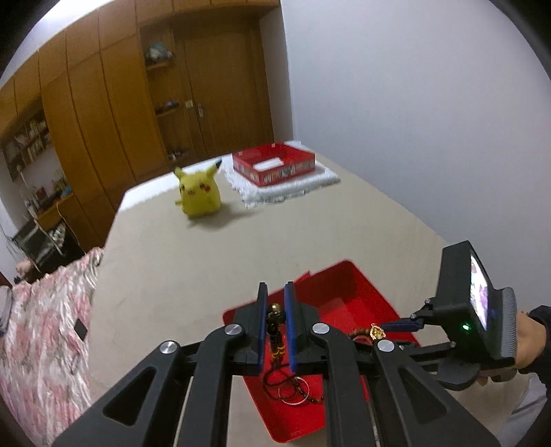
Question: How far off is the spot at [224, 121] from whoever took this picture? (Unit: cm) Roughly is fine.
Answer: 224 centimetres.

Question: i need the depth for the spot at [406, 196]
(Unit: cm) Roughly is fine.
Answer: 112 centimetres.

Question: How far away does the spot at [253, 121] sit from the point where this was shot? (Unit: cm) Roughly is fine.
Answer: 239 centimetres.

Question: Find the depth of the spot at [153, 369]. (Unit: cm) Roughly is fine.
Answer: 5 centimetres.

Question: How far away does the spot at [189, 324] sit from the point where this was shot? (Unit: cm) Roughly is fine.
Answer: 37 centimetres.

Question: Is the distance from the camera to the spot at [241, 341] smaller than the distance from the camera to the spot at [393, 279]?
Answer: Yes.

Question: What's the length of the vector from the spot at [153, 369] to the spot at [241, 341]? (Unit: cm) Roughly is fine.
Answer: 4 centimetres.

